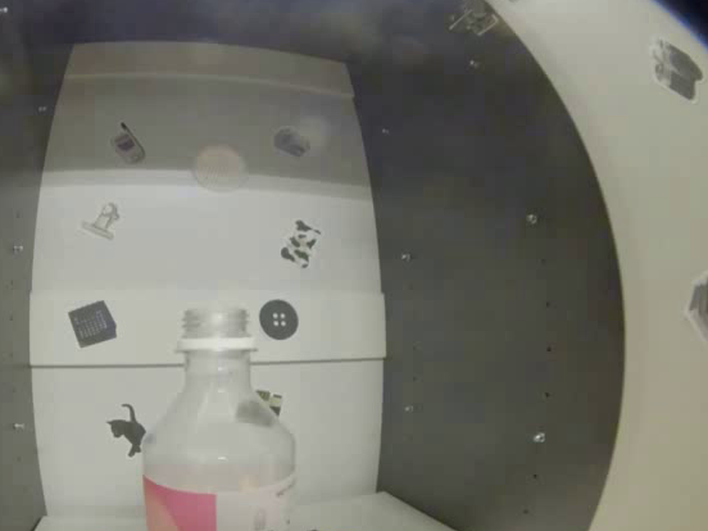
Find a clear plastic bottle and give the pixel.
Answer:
(218, 511)

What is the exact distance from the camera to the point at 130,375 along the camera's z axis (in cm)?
33.0

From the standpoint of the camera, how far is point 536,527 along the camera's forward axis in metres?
0.219

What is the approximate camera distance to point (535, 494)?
0.764 ft

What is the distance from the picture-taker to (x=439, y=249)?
0.386 metres

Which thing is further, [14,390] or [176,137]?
[176,137]

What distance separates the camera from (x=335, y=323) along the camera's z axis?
437mm

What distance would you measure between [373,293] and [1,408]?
39.4cm

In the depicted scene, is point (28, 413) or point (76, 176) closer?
point (28, 413)

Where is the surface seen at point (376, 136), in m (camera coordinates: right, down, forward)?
(0.038, -0.181, 0.492)

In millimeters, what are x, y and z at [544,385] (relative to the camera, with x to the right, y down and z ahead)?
(141, 84, 259)

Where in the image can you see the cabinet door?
(680, 293)

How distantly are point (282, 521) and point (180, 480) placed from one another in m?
0.045

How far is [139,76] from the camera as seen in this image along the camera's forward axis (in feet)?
1.381

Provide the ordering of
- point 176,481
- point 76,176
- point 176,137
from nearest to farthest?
point 176,481, point 76,176, point 176,137

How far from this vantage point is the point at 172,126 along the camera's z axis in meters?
0.420

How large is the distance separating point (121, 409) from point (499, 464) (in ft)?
1.134

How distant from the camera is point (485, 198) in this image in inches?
12.99

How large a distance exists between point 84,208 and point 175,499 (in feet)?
1.190
